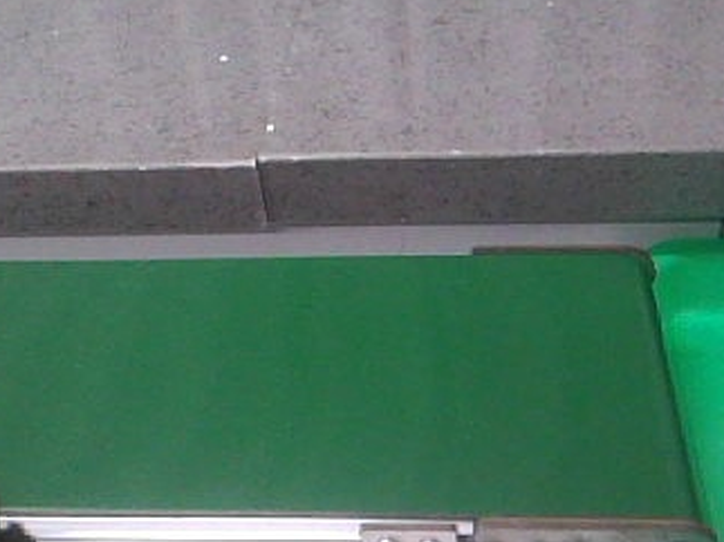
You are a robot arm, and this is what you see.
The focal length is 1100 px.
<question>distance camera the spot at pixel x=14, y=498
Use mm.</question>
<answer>The spot at pixel x=14, y=498 is at a depth of 403 millimetres.</answer>
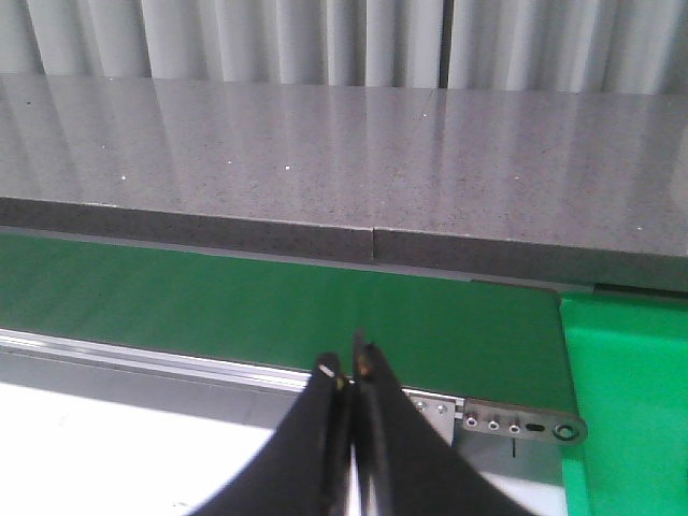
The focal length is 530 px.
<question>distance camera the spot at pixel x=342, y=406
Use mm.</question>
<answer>The spot at pixel x=342, y=406 is at a depth of 90 millimetres.</answer>
